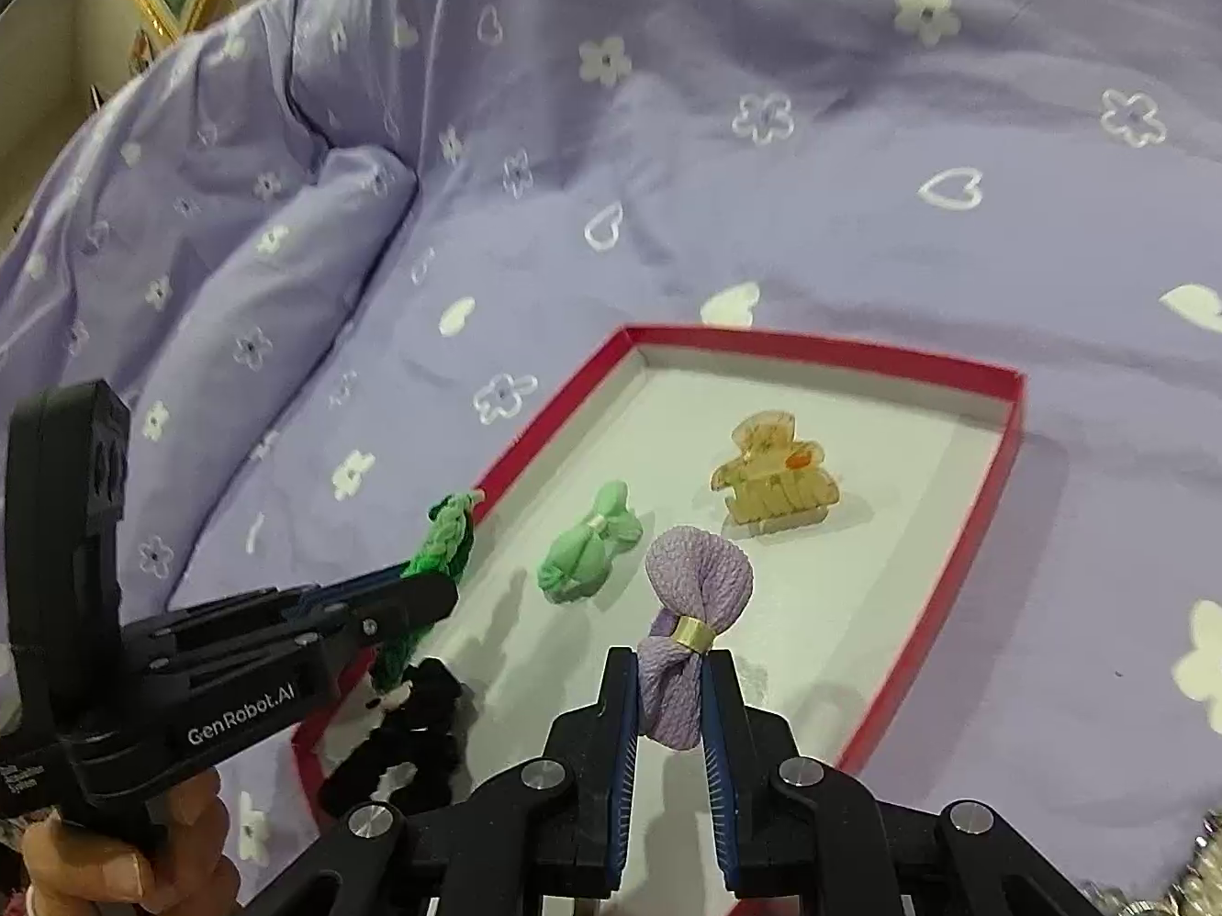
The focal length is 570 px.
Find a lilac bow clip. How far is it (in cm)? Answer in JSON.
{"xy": [699, 575], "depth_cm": 13.5}
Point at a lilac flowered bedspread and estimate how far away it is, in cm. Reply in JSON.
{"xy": [1076, 143], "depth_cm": 20.0}
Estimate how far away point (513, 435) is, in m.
0.308
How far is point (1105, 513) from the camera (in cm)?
14.5
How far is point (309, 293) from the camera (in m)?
0.503
